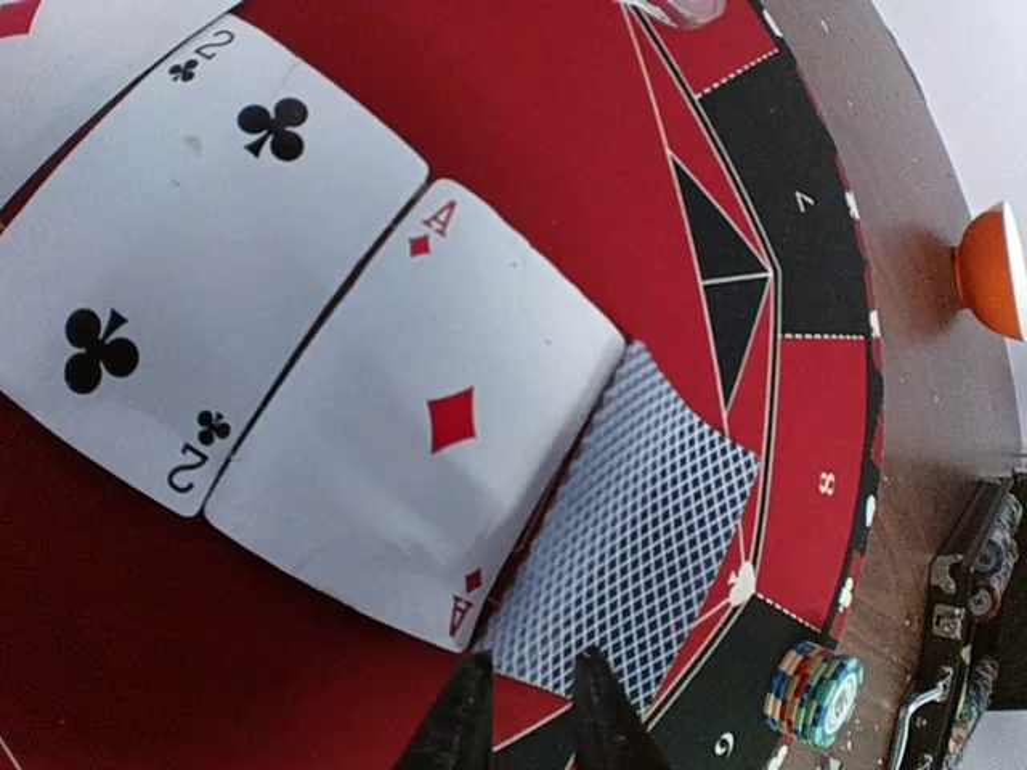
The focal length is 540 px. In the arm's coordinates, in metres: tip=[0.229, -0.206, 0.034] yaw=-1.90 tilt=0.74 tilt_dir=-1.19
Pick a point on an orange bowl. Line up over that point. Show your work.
Orange bowl: at (989, 255)
Spot straight below the gripper: (481, 640)
Gap right in the image ≈ 0.399 m
Gap up in the image ≈ 0.164 m
Image right, in the arm's axes = (cos(yaw), sin(yaw)) = (cos(-1.90), sin(-1.90)) = (-0.323, -0.946)
Image up, in the arm's axes = (-sin(yaw), cos(yaw)) = (0.946, -0.323)
Move = gap right × image right + gap up × image up = 0.399 × (-0.323, -0.946) + 0.164 × (0.946, -0.323) = (0.026, -0.430) m
Goal = tip + move = (0.229, -0.206) + (0.026, -0.430) = (0.255, -0.636) m
Distance to move = √(0.026² + (-0.430)²) = 0.431 m
Lined up before moving (within 0.02 m)? 0.431 ≥ 0.02, so no
